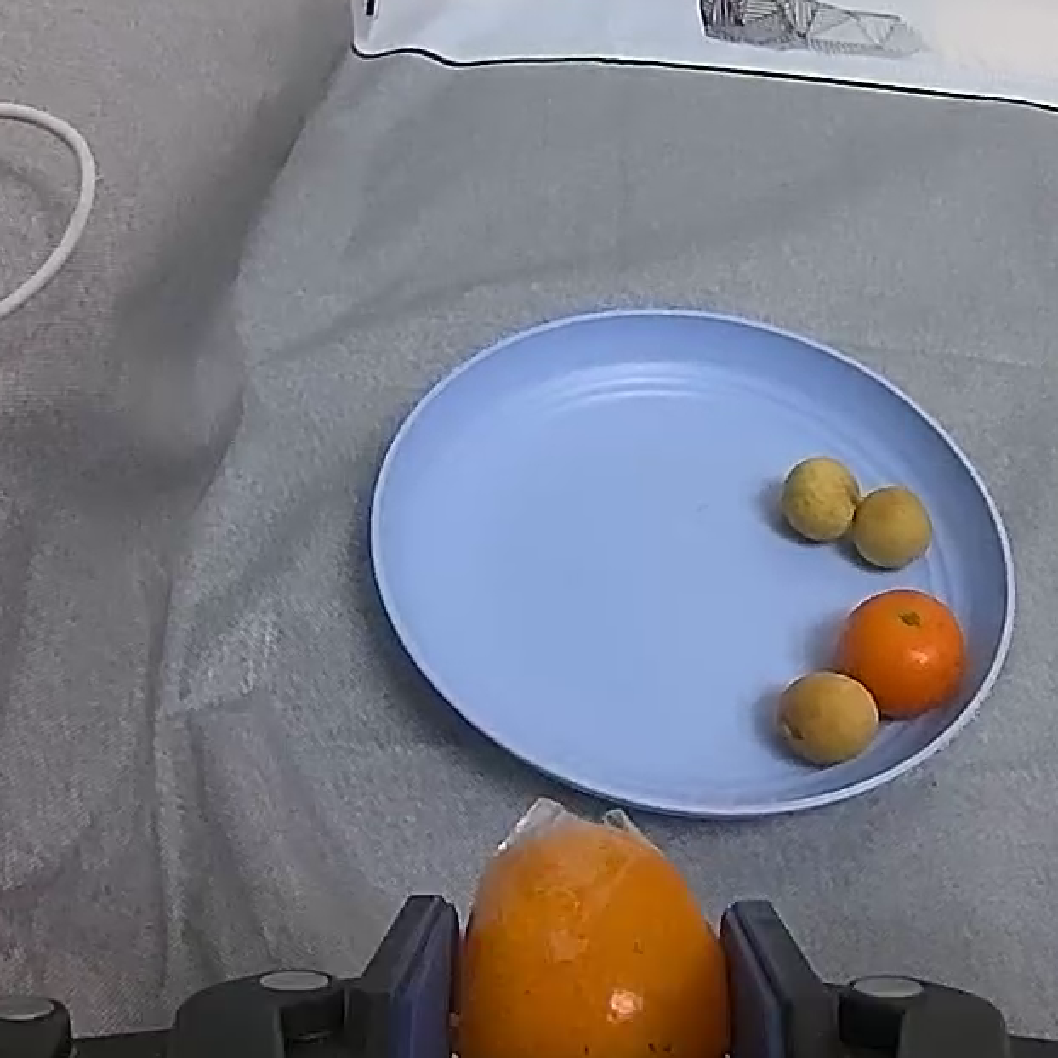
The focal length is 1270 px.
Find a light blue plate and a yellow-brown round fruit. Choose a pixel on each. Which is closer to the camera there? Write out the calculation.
Light blue plate: at (591, 572), depth ≈ 39.6 cm
Yellow-brown round fruit: at (825, 710), depth ≈ 35.1 cm
Depths: 35.1 < 39.6
Closer: yellow-brown round fruit
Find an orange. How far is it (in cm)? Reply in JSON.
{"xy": [591, 987], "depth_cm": 12.8}
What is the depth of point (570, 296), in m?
0.48
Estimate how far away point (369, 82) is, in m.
0.58
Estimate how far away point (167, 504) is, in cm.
36.9
